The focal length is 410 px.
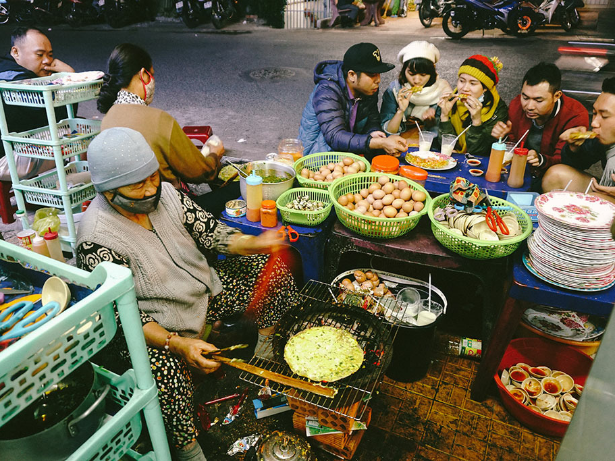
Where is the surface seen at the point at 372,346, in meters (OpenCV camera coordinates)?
(0.36, 0.64, 2.28)

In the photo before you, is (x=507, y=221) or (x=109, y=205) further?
(x=507, y=221)

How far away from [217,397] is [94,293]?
6.02 feet

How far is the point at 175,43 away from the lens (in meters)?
13.3

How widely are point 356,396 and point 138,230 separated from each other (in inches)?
55.7

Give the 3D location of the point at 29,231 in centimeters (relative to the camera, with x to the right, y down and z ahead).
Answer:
(-213, 1, 315)

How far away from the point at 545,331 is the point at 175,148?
292 centimetres

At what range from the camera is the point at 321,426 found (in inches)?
91.6

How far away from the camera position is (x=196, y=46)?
12.8 m

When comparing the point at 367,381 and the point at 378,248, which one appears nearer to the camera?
the point at 367,381

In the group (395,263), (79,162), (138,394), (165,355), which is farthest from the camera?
(79,162)

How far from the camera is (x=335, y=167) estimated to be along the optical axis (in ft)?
10.7

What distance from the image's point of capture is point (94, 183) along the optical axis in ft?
6.64

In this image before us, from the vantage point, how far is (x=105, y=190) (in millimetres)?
2017

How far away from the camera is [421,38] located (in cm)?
764

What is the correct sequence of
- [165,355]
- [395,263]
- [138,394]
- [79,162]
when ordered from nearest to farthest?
1. [138,394]
2. [165,355]
3. [395,263]
4. [79,162]

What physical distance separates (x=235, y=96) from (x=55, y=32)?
36.1 ft

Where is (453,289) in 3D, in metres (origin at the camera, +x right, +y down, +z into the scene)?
(1.19, 0.49, 3.41)

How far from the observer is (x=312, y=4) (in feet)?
32.2

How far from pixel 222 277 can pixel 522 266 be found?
1854mm

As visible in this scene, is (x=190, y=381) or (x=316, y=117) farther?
(x=316, y=117)

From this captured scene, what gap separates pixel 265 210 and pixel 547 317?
2032 mm

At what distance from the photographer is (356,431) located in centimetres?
235
